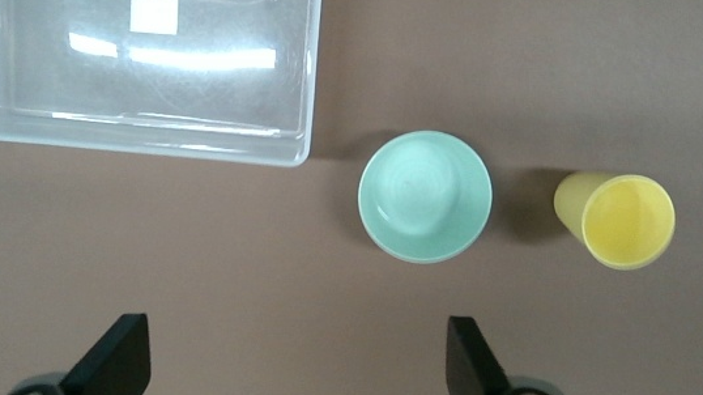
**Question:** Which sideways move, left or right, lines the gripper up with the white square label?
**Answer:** left

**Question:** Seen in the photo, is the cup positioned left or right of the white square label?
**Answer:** right

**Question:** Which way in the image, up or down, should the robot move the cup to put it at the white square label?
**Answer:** up

